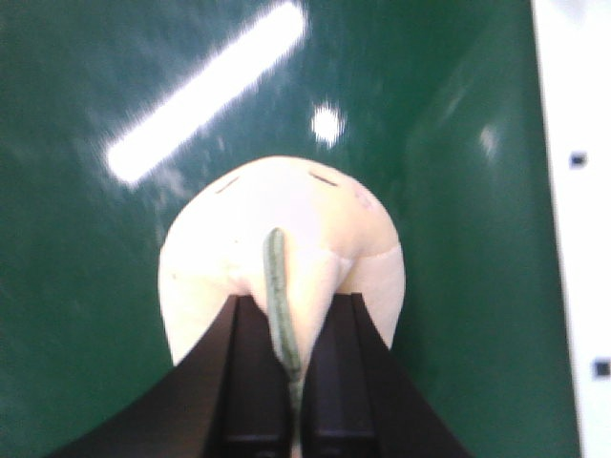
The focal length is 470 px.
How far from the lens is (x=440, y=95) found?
0.207 meters

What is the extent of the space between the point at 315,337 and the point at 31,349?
0.151 m

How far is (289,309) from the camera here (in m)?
0.098

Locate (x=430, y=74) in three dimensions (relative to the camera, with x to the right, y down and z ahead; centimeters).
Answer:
(6.0, -5.9, 20.9)

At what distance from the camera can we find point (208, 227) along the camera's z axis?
0.119 m

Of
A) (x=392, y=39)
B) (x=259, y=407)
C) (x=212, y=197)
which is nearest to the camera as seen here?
(x=259, y=407)

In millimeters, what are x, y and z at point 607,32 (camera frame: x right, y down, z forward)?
(125, -70, 189)

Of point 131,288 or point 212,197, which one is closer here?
point 212,197

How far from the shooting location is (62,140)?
0.688ft

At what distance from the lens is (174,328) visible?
0.132 metres

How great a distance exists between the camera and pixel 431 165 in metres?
0.202

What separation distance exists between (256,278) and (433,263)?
0.363ft

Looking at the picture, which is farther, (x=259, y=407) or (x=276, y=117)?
(x=276, y=117)

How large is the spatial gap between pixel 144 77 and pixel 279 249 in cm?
14.3

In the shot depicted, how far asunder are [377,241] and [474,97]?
0.110m

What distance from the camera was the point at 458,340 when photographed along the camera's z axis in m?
0.188

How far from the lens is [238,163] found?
0.205m

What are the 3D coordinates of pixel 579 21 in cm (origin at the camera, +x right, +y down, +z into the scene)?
(11.8, -7.7, 19.4)

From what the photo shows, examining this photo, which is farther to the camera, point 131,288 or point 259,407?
point 131,288

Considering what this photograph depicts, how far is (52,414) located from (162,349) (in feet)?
0.162

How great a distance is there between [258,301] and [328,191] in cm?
3.5

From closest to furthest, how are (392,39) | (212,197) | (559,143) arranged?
(212,197), (559,143), (392,39)

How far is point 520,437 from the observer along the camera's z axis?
0.181 meters
